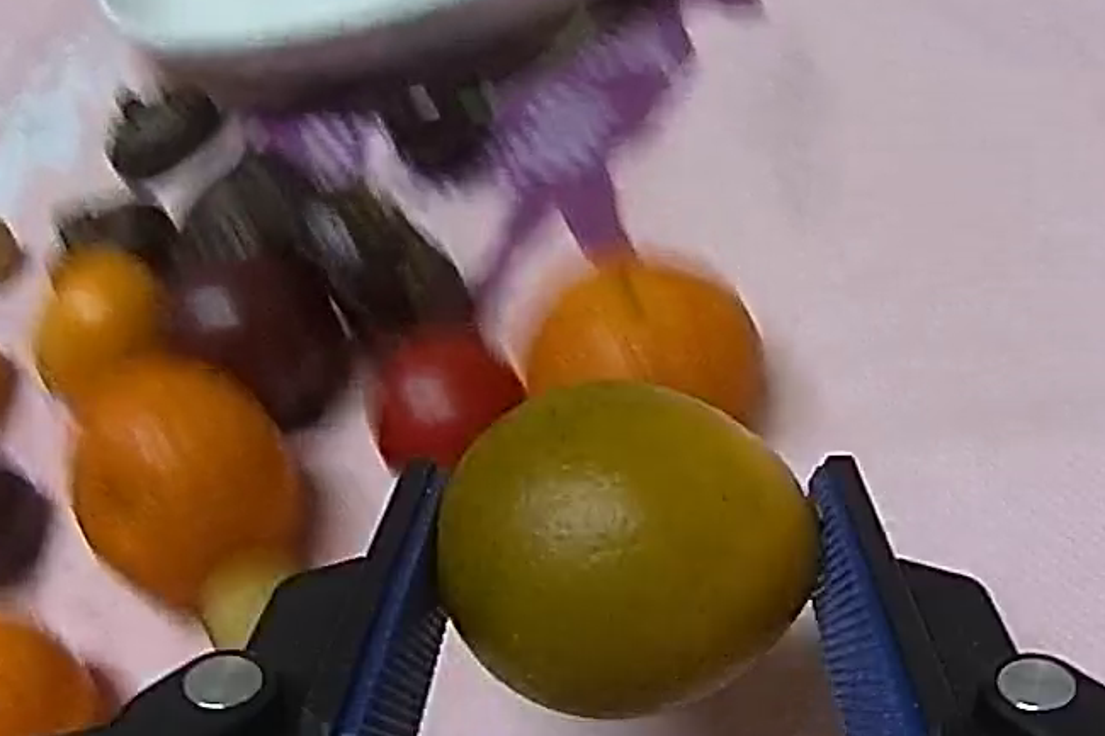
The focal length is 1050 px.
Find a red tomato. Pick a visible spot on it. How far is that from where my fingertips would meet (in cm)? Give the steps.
Where the fingertips would meet: at (642, 510), depth ≈ 12.9 cm
Red tomato: at (442, 386), depth ≈ 18.6 cm
Forward = object depth − fingertip depth = 18.6 − 12.9 = 5.7 cm
Right of the fingertips ≈ -3.6 cm
Down from the fingertips ≈ -0.7 cm
Distance = √(forward² + right² + down²) = √(5.7² + (-3.6)² + (-0.7)²) = 6.8 cm
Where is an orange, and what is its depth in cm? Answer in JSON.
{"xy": [179, 463], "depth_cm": 16.4}
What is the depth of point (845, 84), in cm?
26.3
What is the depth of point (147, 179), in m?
0.30
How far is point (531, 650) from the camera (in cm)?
10.0
